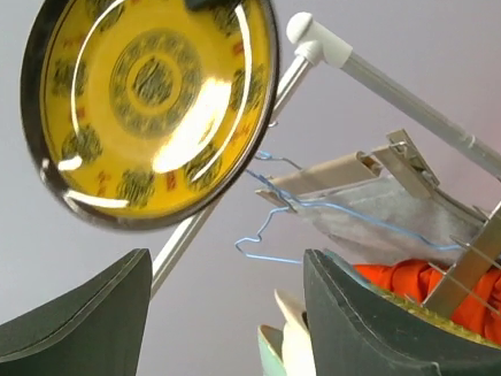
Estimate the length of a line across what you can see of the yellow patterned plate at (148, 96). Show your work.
True size ~ 12.3 cm
Edge pixels: (49, 187), (211, 8)
Size in the image = sqrt((211 - 49)**2 + (187 - 8)**2) = 241 px
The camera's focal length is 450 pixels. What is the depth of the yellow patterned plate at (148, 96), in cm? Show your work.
Depth = focal length * true size / size in the image = 450 * 12.3 / 241 = 23.0 cm
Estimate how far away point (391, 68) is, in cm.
64.4
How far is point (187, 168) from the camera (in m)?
0.219
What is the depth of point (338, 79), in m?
0.644
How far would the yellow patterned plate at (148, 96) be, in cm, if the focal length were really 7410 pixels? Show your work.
Depth = focal length * true size / size in the image = 7410 * 12.3 / 241 = 378.2 cm
